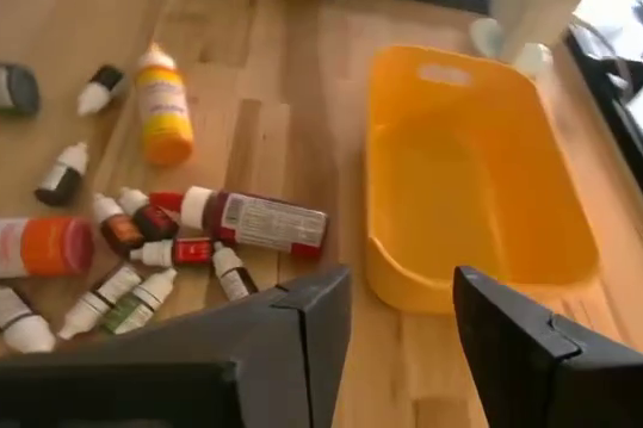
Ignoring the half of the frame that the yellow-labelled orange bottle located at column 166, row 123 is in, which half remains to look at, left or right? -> right
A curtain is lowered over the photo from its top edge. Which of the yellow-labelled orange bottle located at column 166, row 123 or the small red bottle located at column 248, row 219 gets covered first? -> the yellow-labelled orange bottle
